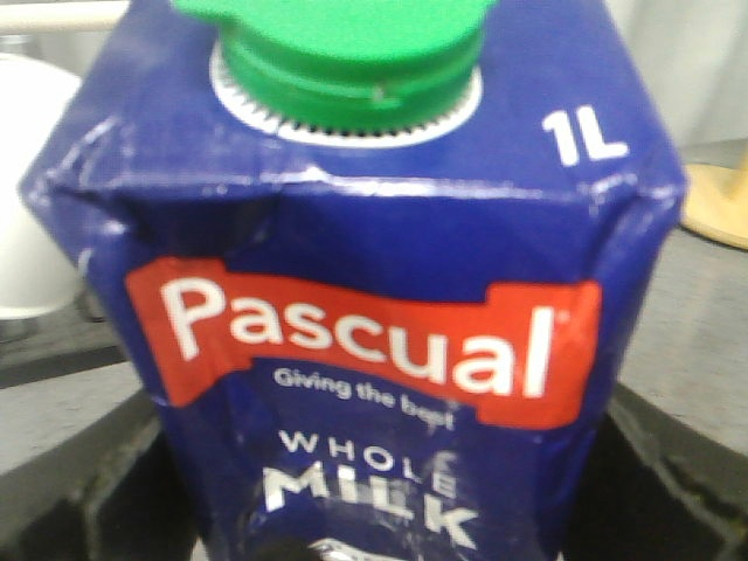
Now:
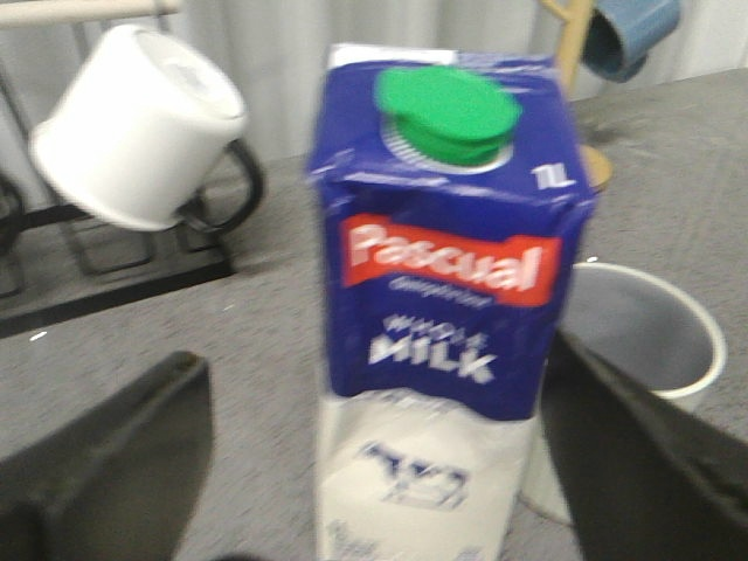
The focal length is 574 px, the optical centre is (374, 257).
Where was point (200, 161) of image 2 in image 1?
hidden
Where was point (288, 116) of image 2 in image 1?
hidden
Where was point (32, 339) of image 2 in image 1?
hidden
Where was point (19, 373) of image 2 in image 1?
hidden
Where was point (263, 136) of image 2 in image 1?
hidden
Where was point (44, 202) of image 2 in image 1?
hidden
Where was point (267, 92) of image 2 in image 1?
hidden
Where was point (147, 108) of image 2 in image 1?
hidden
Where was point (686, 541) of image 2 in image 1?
on the gripper
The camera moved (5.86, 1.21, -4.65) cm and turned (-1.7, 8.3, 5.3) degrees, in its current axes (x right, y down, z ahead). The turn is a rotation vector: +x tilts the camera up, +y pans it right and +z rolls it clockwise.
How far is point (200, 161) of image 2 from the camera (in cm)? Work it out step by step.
Match in image 1: hidden, so can't triangulate
Depth ≈ 34.4 cm
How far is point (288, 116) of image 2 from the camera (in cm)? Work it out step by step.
Match in image 1: hidden, so can't triangulate
Depth ≈ 55.4 cm
